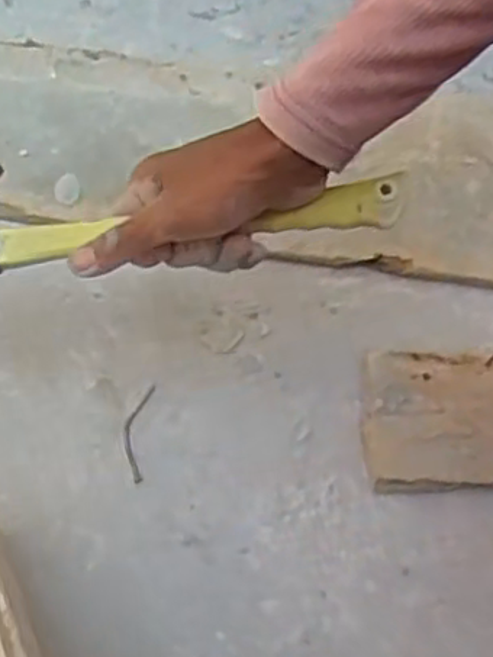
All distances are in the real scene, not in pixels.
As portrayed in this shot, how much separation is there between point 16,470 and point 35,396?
0.058 m

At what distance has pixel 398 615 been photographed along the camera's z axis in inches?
21.38

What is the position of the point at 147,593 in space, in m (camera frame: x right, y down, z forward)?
(-0.064, 0.173, 0.521)

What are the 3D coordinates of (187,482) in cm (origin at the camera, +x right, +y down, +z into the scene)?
(-4.1, 10.7, 56.7)

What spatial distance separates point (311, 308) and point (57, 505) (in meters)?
0.245

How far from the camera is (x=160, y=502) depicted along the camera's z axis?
55.7 cm

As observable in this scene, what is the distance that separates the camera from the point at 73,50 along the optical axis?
71.3 centimetres

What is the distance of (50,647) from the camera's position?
48.8cm

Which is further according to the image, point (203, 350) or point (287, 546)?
point (203, 350)

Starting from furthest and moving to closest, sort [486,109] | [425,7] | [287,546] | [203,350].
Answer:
[486,109]
[203,350]
[287,546]
[425,7]

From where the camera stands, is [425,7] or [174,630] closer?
[425,7]

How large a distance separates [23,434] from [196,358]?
0.448 ft

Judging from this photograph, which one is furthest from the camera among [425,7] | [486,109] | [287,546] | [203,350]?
[486,109]

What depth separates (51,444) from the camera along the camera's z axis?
0.562 meters

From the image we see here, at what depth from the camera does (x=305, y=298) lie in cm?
65.2

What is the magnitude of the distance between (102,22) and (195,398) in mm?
362

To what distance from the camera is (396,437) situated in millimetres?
584

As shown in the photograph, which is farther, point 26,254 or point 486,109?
point 486,109

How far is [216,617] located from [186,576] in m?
0.033

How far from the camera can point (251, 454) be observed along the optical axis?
1.922 feet

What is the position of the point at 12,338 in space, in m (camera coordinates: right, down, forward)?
(-0.174, 0.008, 0.601)

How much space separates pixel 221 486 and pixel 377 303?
194 mm

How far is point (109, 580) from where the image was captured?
52.0cm
